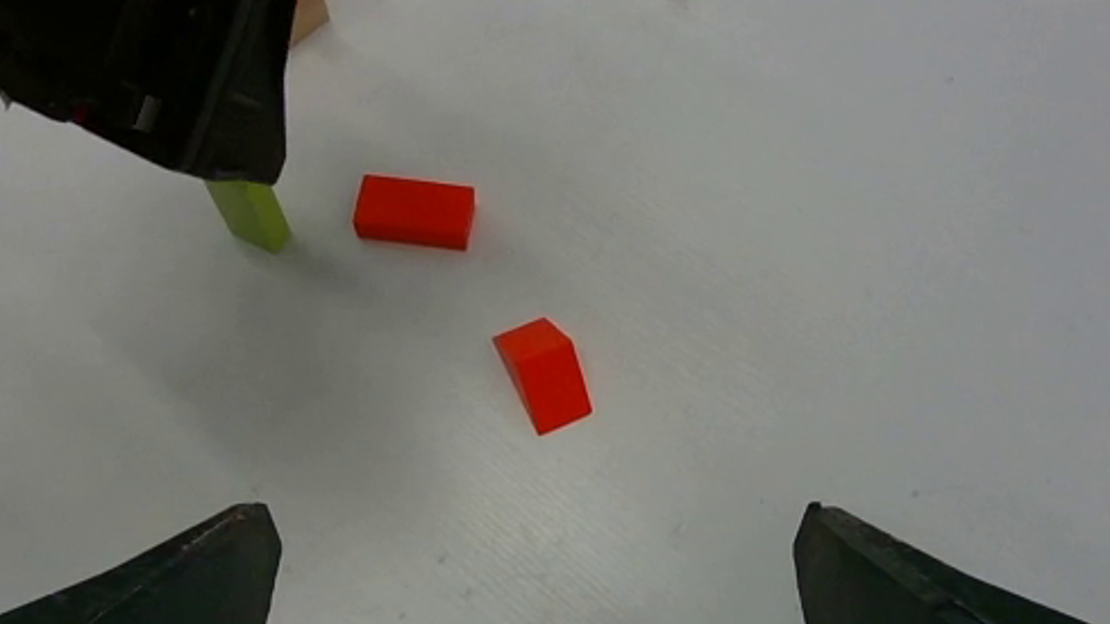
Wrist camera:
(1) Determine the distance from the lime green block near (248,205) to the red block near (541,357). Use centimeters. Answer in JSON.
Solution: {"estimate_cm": 13.6}
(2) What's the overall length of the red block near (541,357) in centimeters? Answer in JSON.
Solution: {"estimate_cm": 4.6}
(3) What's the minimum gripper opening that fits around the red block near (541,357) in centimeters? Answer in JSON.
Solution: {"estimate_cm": 2.6}
